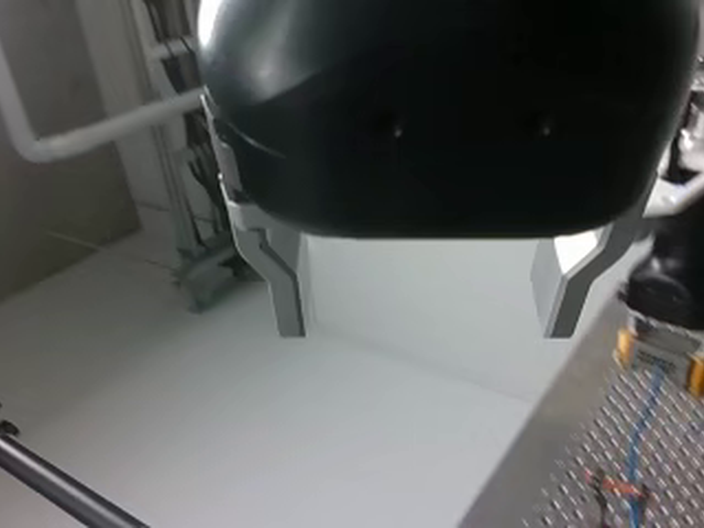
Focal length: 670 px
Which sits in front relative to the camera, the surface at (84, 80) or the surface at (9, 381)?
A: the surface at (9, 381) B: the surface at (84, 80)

A: the surface at (9, 381)

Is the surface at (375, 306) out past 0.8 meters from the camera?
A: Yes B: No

A: Yes

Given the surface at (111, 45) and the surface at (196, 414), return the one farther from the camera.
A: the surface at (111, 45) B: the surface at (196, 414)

A: the surface at (111, 45)

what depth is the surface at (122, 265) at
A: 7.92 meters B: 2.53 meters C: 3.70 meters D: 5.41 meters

B: 2.53 meters

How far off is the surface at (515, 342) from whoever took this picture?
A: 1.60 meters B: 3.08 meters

A: 1.60 meters

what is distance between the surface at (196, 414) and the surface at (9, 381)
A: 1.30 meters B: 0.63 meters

B: 0.63 meters

